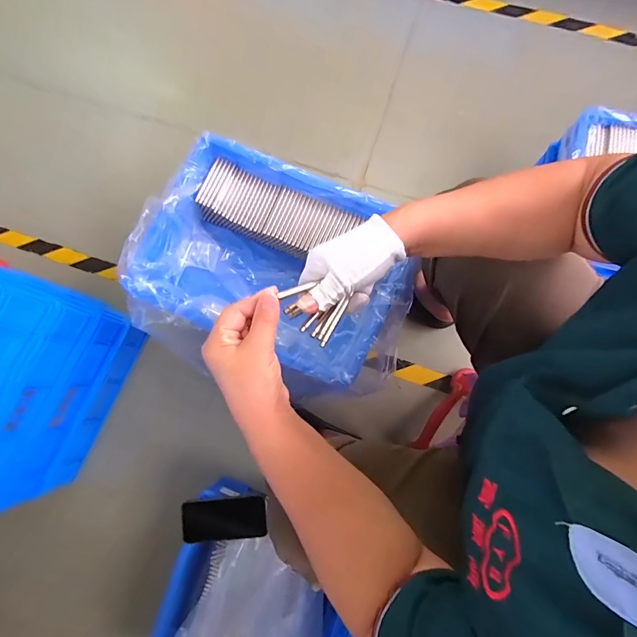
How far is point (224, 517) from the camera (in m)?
0.682
